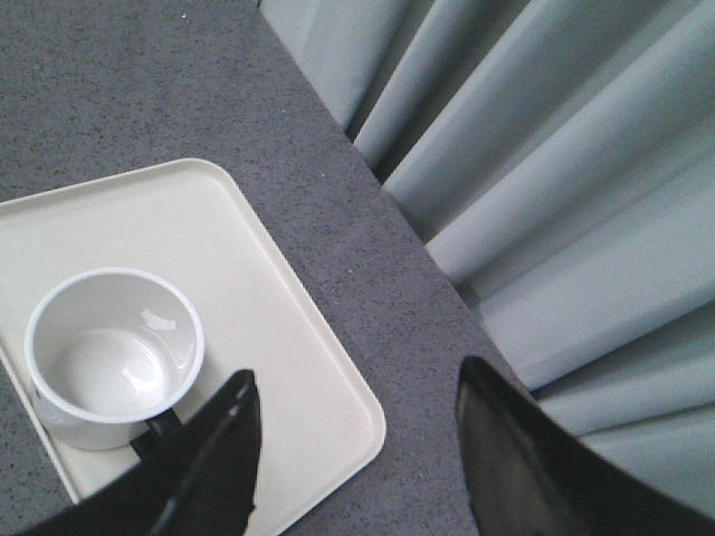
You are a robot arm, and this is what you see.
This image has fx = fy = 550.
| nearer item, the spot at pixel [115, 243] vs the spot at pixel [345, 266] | The spot at pixel [115, 243]. |
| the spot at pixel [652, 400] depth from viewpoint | 447 millimeters. |
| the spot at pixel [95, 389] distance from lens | 381 millimeters. |
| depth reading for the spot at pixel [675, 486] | 459 millimeters. |
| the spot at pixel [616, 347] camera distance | 477 millimeters. |
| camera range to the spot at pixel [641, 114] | 393 millimeters. |
